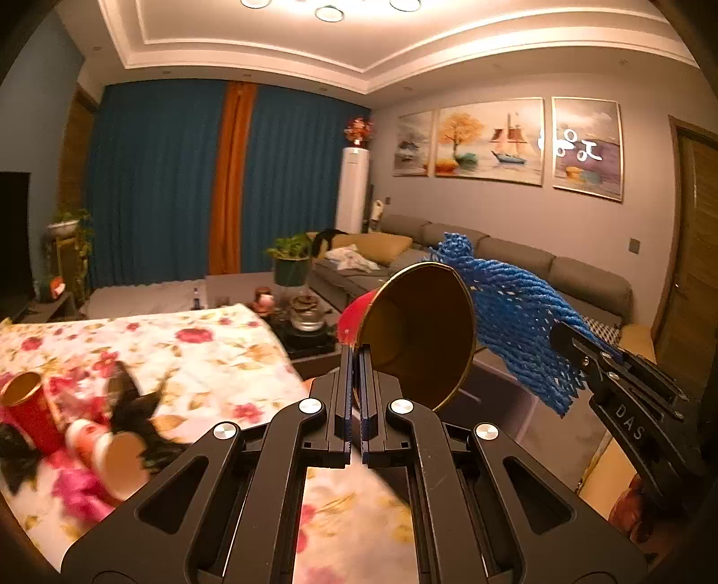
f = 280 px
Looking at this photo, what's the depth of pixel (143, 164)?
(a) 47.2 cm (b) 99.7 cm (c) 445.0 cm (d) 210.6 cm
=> (d)
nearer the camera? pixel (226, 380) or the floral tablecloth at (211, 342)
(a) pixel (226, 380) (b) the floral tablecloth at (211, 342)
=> (a)
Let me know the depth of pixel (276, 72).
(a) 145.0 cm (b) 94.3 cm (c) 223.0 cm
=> (c)
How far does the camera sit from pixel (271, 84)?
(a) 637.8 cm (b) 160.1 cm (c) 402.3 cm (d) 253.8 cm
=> (d)
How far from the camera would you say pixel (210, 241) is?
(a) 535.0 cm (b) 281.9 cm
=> (b)
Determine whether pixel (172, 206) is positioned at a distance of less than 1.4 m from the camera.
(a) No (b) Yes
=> (a)
